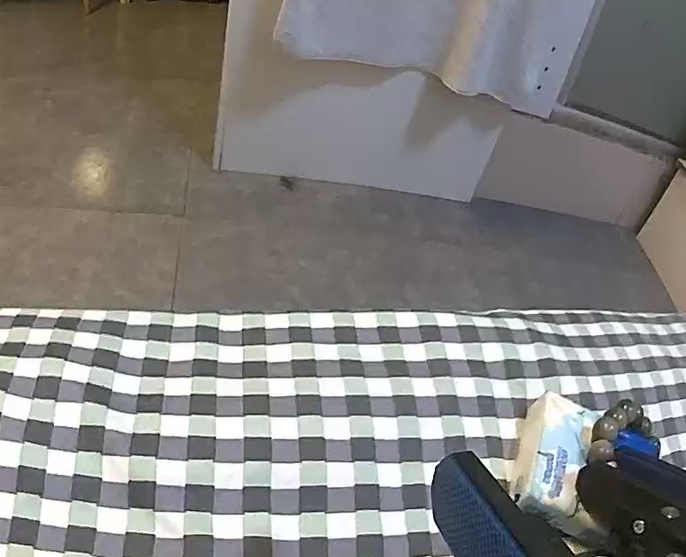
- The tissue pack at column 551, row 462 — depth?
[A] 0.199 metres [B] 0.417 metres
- [A]
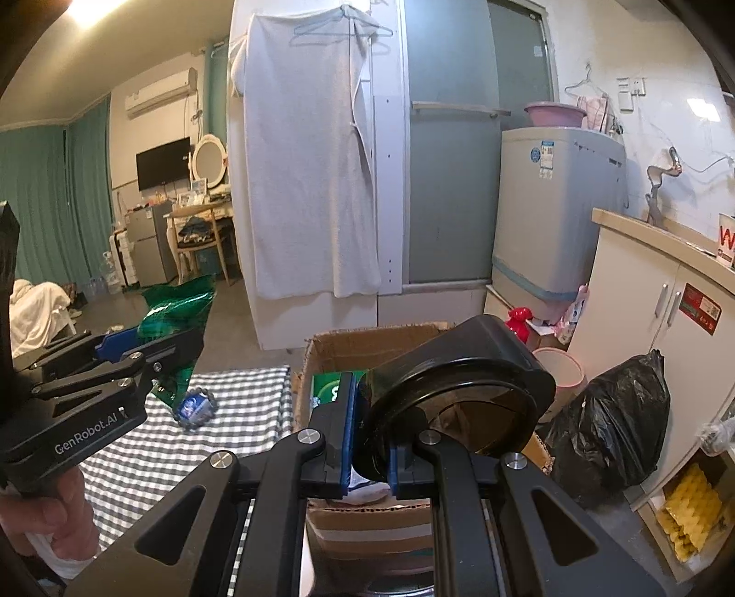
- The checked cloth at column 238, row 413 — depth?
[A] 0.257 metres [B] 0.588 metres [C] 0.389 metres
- [C]
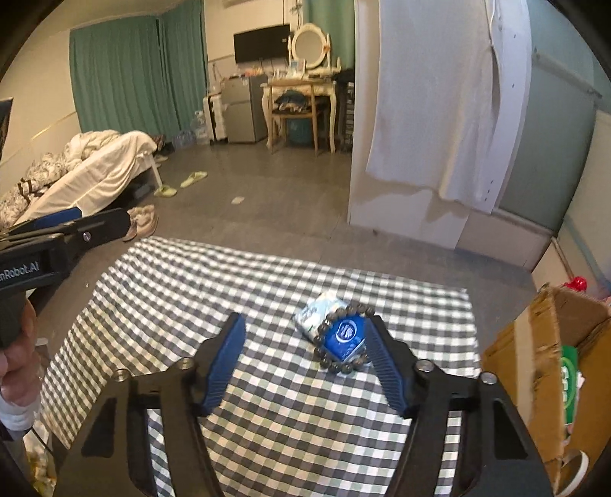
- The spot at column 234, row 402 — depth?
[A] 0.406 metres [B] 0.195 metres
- [B]
